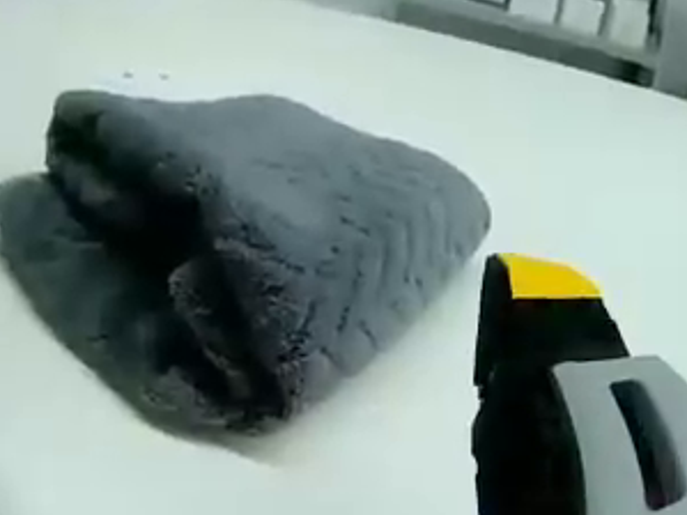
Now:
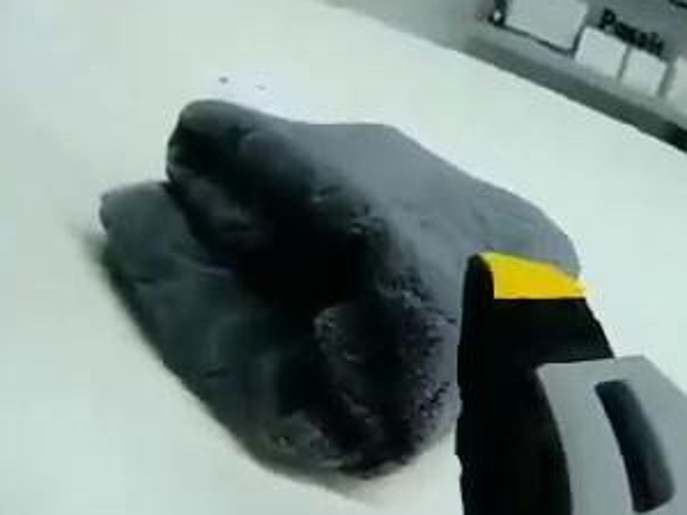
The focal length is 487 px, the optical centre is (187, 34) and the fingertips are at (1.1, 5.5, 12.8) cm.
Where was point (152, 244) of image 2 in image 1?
[36, 230]
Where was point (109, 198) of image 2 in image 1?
out of view
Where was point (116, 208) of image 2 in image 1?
[2, 199]
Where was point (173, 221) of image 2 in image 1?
[55, 207]
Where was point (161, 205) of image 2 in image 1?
[44, 193]
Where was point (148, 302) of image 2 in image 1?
[33, 280]
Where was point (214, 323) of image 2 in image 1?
[94, 294]
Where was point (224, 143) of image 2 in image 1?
[84, 128]
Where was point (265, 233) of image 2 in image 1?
[124, 204]
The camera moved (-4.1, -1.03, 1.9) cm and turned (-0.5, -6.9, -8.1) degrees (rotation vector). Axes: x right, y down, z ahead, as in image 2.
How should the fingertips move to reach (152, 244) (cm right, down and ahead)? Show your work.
Same point in image 1: (36, 230)
Lens distortion: too large to triangulate
Depth ≈ 18.9 cm
Right of the camera ≈ -1.5 cm
Down from the camera ≈ 8.8 cm
From the fingertips = (right, down, depth) - fingertips = (-1.5, 8.8, 18.9) - (1.1, 5.5, 12.8) = (-2.6, 3.3, 6.1) cm
Would closing now pinch that exact spot? no
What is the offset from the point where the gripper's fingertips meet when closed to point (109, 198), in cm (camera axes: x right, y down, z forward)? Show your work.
Same point in image 1: out of view, so can't triangulate
Depth ≈ 20.9 cm
Right of the camera ≈ -3.6 cm
Down from the camera ≈ 7.4 cm
From the fingertips = (right, down, depth) - fingertips = (-3.6, 7.4, 20.9) - (1.1, 5.5, 12.8) = (-4.7, 1.9, 8.1) cm
Would closing now pinch that exact spot? no
